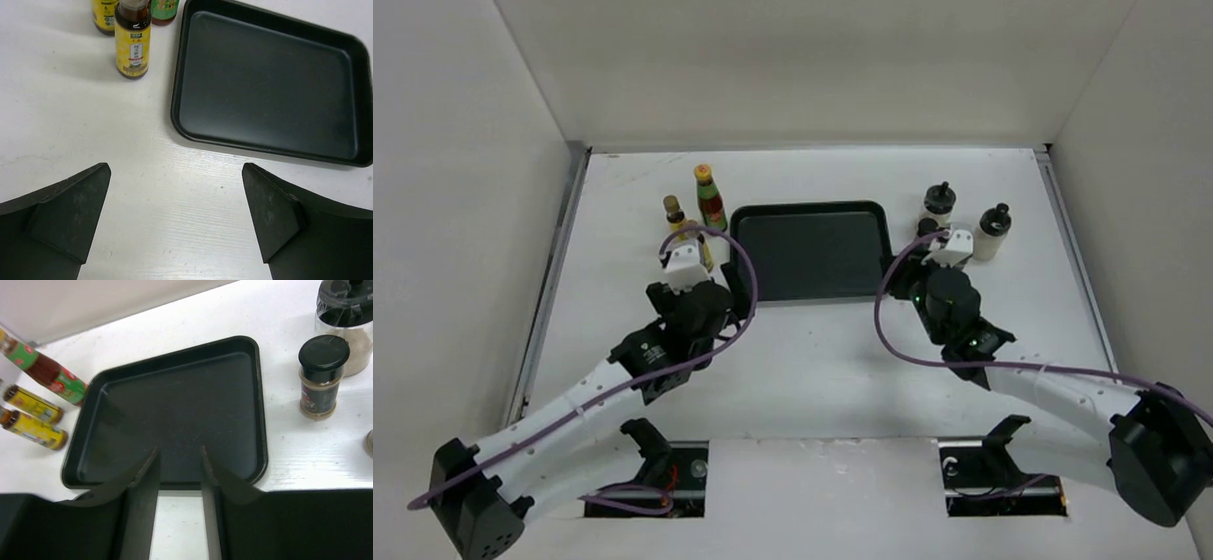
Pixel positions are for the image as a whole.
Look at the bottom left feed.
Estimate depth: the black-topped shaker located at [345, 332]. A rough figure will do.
Around 231 millimetres.

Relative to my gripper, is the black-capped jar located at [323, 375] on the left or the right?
right

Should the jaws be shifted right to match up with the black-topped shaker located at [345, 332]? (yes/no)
yes

